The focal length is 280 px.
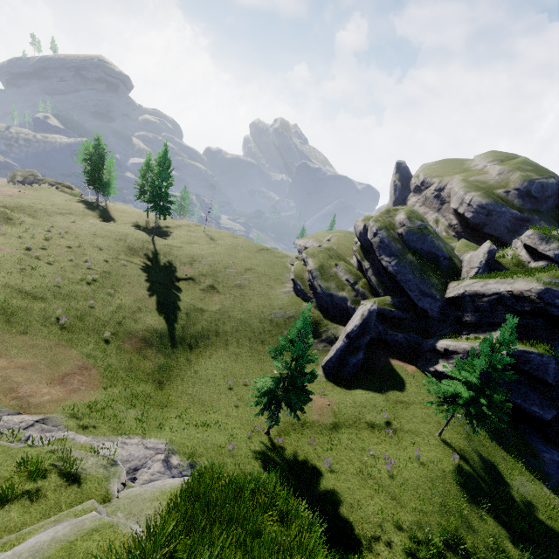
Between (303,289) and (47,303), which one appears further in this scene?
(303,289)

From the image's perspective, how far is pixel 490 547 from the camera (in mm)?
15164

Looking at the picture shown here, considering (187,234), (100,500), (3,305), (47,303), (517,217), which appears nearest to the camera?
(100,500)

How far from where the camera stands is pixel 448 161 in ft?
224

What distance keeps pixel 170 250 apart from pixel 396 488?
4154 centimetres

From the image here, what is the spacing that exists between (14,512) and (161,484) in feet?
12.2

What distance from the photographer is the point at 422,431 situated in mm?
21953

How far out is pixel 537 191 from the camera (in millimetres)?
46094

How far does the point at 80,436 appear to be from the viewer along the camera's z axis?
1402 cm

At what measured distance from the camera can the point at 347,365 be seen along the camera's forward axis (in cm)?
2961

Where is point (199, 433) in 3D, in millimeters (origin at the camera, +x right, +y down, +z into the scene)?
(-5245, 10118, 18344)

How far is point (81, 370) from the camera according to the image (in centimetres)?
1986

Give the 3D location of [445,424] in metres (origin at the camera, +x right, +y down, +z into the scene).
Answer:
(12.33, 10.77, 20.83)

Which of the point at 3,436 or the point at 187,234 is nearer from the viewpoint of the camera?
the point at 3,436

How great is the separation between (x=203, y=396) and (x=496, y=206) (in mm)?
52205

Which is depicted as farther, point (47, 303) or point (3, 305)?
point (47, 303)

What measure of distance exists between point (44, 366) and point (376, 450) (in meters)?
23.6

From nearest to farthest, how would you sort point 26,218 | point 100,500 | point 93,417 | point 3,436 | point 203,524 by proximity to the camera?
point 203,524, point 100,500, point 3,436, point 93,417, point 26,218

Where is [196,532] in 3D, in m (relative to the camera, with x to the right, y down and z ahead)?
(-1.83, 5.54, 6.13)

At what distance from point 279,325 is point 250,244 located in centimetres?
2802

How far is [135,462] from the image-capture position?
1376 centimetres

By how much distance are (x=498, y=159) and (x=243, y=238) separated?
54326 mm

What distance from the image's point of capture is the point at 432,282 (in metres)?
30.9
